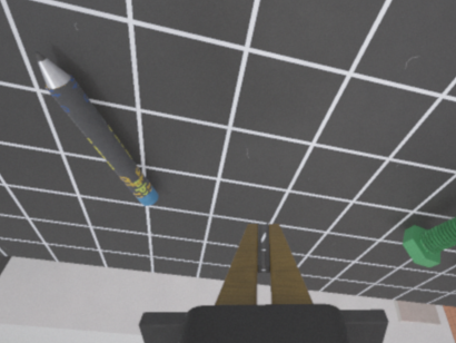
planar TCP move to point (16, 10) (cm; count right and up as positive)	(-11, 12)
the marker at (96, 129) in-plane end effector correction (cm; use signs: + is right and up)	(-10, 5)
point (91, 49) L-R distance from jaws (cm; count right as positive)	-9
the marker at (96, 129) forward separation from the gripper tips along the tool axis (cm)	3
approach-axis distance from fingertips to point (91, 49) (cm)	2
